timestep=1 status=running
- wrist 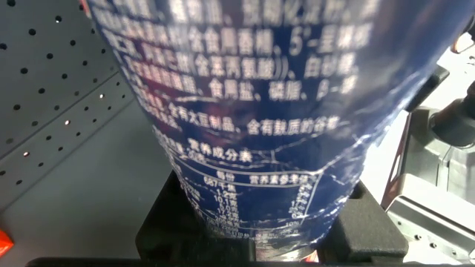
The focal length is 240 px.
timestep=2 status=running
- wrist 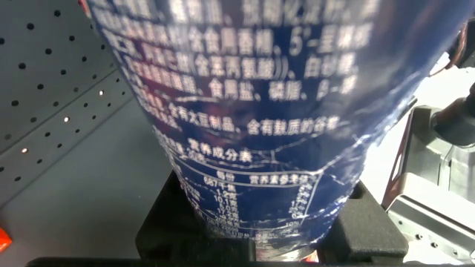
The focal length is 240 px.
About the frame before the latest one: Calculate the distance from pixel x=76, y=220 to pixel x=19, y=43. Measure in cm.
~17.1 centimeters.
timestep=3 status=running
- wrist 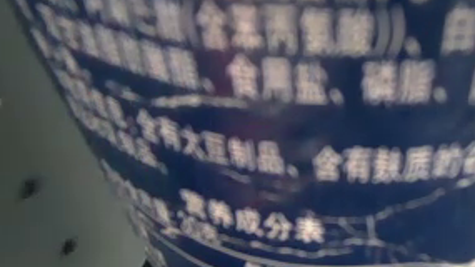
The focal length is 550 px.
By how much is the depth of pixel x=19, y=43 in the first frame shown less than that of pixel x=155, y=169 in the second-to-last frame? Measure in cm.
9.1 centimeters.
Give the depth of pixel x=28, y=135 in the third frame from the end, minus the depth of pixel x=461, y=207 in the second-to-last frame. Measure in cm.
-16.8 centimeters.
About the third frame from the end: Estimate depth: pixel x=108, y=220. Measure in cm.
~25.5 centimeters.
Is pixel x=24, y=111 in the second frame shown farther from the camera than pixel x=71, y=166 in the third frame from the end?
No.
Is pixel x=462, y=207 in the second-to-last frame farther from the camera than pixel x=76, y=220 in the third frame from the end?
Yes.
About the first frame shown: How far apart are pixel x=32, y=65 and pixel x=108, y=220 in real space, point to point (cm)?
~16.2 centimeters.
